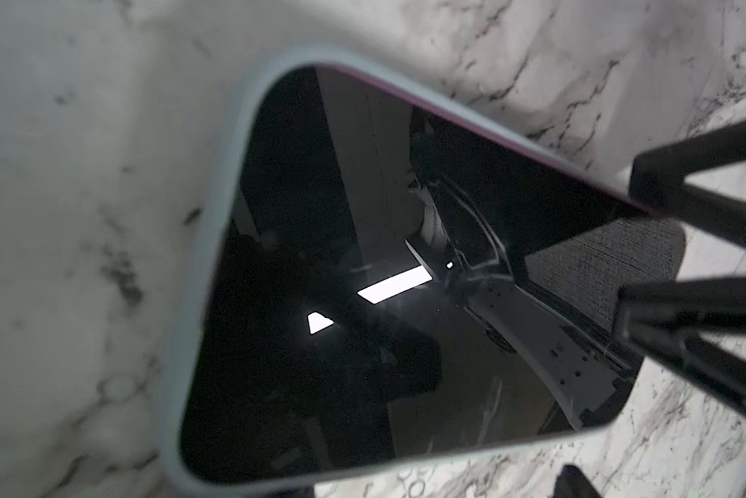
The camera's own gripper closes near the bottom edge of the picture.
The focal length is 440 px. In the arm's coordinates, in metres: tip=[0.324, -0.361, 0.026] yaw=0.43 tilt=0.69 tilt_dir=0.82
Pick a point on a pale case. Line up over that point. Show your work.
Pale case: at (197, 308)
Spot straight below the gripper: (403, 472)
Offset right in the image: about -0.038 m
Offset up in the image: about 0.045 m
Image right, in the arm's axes = (cos(yaw), sin(yaw)) = (cos(0.43), sin(0.43)) = (0.909, 0.417)
Image up, in the arm's axes = (-sin(yaw), cos(yaw)) = (-0.417, 0.909)
Move = offset right * image right + offset up * image up = -0.038 * (0.909, 0.417) + 0.045 * (-0.417, 0.909) = (-0.053, 0.025) m
New position = tip + move = (0.324, -0.361) + (-0.053, 0.025) = (0.271, -0.336) m
Length of the move = sqrt((-0.053)^2 + 0.025^2) = 0.059 m
Lined up before moving (within 0.02 m)? 0.059 >= 0.02, so no
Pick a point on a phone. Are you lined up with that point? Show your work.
Phone: at (397, 282)
Spot straight below the gripper: (403, 472)
Offset right in the image: about -0.002 m
Offset up in the image: about 0.044 m
Image right, in the arm's axes = (cos(yaw), sin(yaw)) = (cos(0.43), sin(0.43)) = (0.909, 0.417)
Image up, in the arm's axes = (-sin(yaw), cos(yaw)) = (-0.417, 0.909)
Move = offset right * image right + offset up * image up = -0.002 * (0.909, 0.417) + 0.044 * (-0.417, 0.909) = (-0.020, 0.039) m
New position = tip + move = (0.324, -0.361) + (-0.020, 0.039) = (0.304, -0.322) m
Length of the move = sqrt((-0.020)^2 + 0.039^2) = 0.044 m
Lined up (within 0.02 m)? 0.044 >= 0.02, so no
